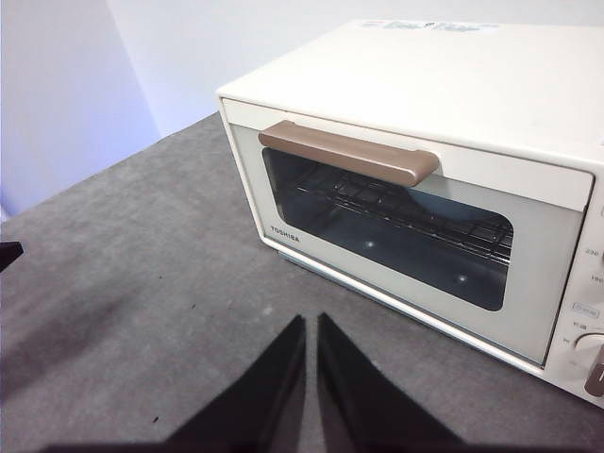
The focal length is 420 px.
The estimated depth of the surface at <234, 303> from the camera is 0.448 m.
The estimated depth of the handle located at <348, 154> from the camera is 0.274 m.
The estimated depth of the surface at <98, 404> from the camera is 0.378 m.
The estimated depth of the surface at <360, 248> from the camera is 0.374 m.
